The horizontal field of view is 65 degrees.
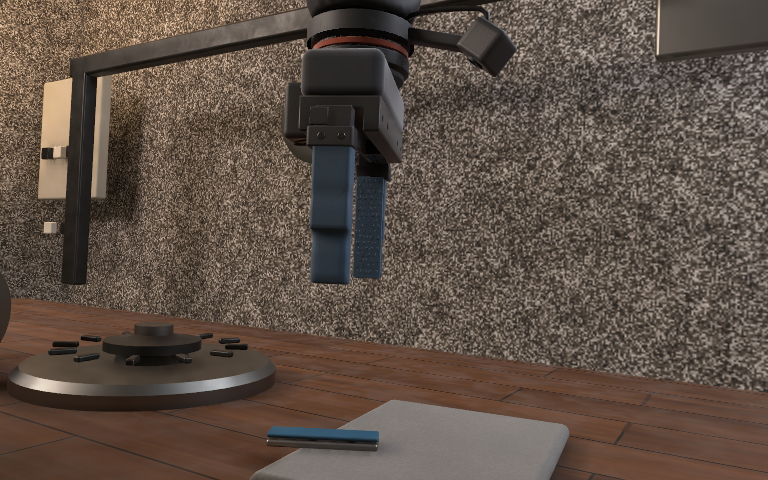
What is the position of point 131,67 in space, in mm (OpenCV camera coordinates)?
(-832, -568, 1976)

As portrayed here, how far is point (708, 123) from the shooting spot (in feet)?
4.908

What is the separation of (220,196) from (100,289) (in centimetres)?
83.1

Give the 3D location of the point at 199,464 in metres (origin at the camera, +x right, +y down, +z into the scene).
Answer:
(-0.123, 0.149, 0.399)

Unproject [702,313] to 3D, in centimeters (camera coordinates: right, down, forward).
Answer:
(78.8, 18.2, 148.4)

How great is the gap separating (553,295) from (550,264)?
0.285 ft

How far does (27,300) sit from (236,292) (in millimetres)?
879

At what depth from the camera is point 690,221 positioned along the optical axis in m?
1.507

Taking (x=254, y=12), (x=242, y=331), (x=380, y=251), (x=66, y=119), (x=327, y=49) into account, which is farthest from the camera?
(x=66, y=119)

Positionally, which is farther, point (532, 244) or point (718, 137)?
point (532, 244)

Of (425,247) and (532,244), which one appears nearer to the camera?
(532,244)

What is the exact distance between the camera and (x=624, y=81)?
5.254 ft

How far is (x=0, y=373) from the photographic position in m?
0.647

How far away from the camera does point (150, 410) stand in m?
0.524

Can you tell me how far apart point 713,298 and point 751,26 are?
0.643 metres

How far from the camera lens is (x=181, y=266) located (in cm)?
244.2

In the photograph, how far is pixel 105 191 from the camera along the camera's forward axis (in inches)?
97.39

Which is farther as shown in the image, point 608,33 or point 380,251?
point 608,33

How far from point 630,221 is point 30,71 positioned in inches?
101.00

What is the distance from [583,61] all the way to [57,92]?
2.190 m

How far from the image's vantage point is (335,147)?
31.8 cm

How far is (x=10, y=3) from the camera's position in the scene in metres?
2.583

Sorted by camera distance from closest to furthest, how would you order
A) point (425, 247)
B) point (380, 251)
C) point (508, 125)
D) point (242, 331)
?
point (380, 251), point (242, 331), point (508, 125), point (425, 247)
